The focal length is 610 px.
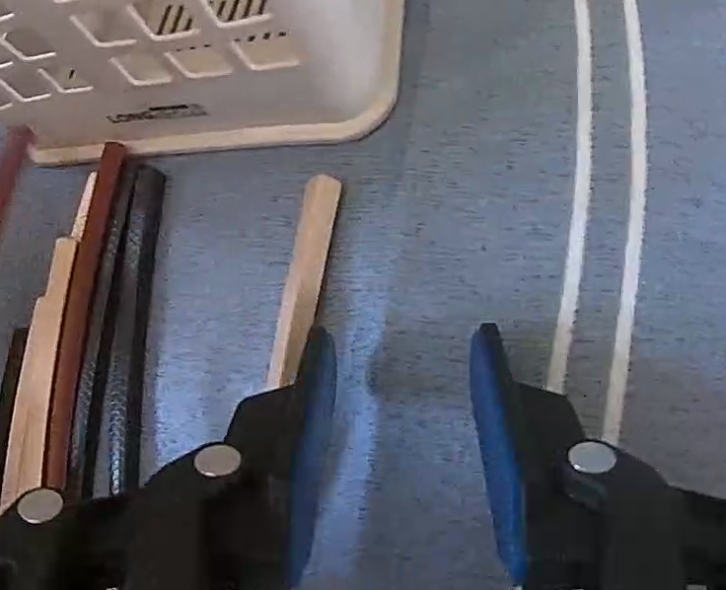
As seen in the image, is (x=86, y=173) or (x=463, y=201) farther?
(x=86, y=173)

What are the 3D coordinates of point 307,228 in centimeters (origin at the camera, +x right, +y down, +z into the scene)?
(-1.3, -1.5, 13.8)

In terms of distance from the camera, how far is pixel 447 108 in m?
0.144

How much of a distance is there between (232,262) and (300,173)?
0.092 feet

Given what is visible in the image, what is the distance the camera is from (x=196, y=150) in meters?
0.155

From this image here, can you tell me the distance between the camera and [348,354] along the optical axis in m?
0.132

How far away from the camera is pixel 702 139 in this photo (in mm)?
126

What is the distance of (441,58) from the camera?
0.148 metres

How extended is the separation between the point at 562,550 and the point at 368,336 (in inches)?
2.85

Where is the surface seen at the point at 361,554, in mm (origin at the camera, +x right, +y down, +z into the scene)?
(-1, 56, 122)

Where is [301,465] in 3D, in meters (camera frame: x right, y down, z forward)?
(-0.009, 0.025, 0.085)

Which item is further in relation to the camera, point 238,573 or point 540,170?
point 540,170

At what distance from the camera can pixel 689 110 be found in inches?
5.05

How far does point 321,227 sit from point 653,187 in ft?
0.252

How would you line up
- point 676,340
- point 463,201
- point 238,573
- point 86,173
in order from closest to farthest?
point 238,573 → point 676,340 → point 463,201 → point 86,173

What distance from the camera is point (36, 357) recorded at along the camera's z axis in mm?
149

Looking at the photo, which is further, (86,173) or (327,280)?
(86,173)

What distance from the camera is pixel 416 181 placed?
140mm

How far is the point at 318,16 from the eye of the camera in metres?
0.122

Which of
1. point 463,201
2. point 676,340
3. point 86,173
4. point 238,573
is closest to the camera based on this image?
point 238,573

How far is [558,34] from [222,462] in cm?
12.9

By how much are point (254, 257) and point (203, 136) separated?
0.123 ft

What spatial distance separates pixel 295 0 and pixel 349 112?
36 mm
